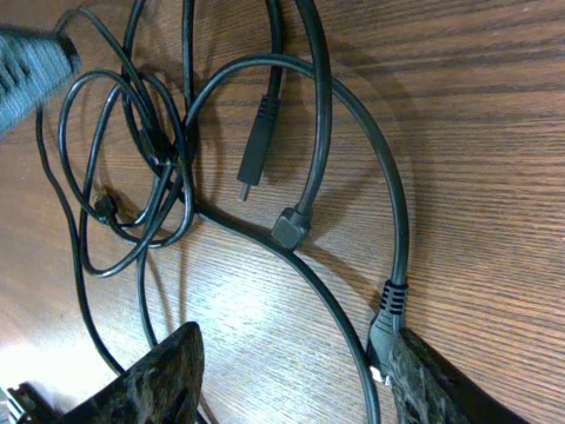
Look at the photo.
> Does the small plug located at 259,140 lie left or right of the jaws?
I'm going with left.
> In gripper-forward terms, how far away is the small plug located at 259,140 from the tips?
The small plug located at 259,140 is 11.3 centimetres ahead.
